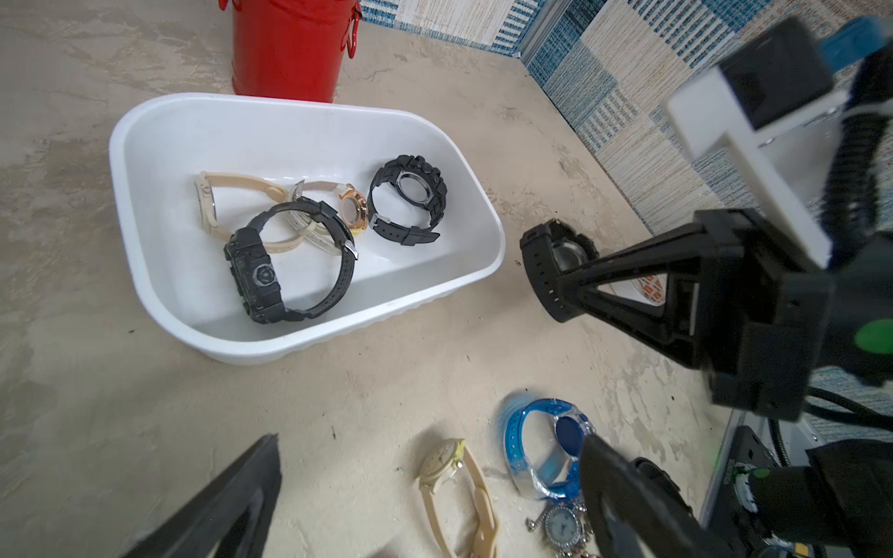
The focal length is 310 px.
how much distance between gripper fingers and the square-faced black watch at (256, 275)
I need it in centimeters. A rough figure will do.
Roughly 13 centimeters.
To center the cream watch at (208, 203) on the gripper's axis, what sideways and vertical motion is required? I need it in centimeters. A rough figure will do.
To line the gripper up with the cream watch at (208, 203) in its own frame, it should move 15 centimeters left and 3 centimeters up.
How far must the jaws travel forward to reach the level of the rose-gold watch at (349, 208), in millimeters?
211 millimeters forward.
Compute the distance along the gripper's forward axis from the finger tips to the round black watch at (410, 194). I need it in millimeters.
The round black watch at (410, 194) is 257 millimeters ahead.
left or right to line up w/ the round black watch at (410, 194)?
The answer is left.
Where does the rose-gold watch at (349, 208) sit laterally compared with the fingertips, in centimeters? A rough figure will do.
7 centimeters left, more or less.
